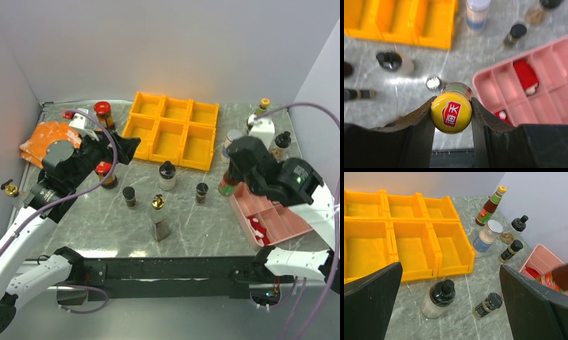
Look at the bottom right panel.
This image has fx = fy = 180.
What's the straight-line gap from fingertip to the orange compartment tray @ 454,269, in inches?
15.2 inches.

